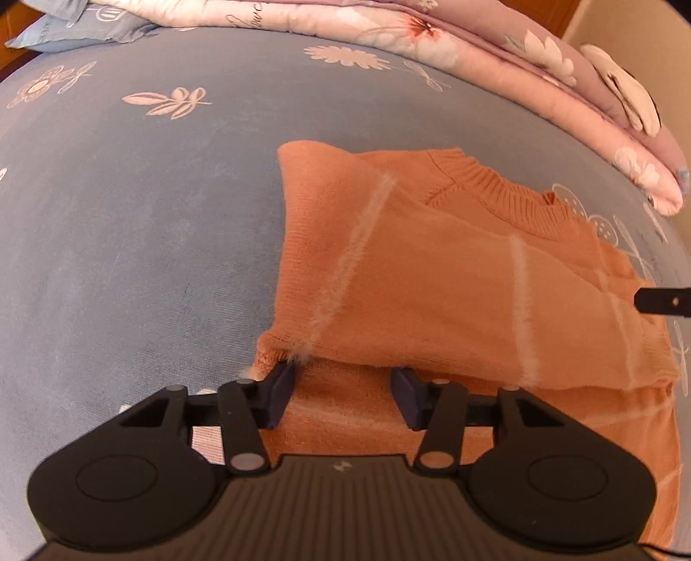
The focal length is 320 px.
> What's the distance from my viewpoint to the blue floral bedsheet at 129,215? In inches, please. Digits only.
7.9
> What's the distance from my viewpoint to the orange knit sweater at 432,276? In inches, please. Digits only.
7.0
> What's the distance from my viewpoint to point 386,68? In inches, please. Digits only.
17.1
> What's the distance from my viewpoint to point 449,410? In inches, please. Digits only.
3.3
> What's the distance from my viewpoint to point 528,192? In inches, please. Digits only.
11.7
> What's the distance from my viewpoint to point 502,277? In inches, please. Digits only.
7.6
